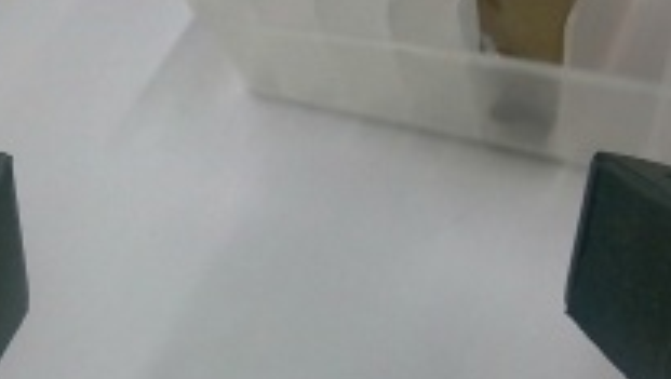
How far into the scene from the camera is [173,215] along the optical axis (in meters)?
0.27

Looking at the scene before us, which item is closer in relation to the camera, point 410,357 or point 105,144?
point 410,357

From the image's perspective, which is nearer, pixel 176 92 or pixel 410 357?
pixel 410 357

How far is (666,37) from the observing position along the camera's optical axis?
0.878 ft

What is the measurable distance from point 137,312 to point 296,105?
4.13 inches

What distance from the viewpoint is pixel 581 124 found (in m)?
0.22

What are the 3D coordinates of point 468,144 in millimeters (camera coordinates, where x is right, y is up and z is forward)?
(46, 16, 258)

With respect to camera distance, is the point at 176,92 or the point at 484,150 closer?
the point at 484,150

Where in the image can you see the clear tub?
(341,69)

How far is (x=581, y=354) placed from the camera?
0.21m

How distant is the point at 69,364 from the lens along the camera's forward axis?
24.1cm

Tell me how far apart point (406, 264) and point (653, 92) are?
88 millimetres

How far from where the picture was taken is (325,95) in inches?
10.41

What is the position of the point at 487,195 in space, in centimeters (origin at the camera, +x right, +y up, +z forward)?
(5.0, -0.2, 24.5)

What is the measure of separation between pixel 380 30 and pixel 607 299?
0.23m

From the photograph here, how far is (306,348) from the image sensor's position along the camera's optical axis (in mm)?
226

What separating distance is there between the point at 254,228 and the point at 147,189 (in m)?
0.06

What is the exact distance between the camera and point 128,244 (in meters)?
0.27
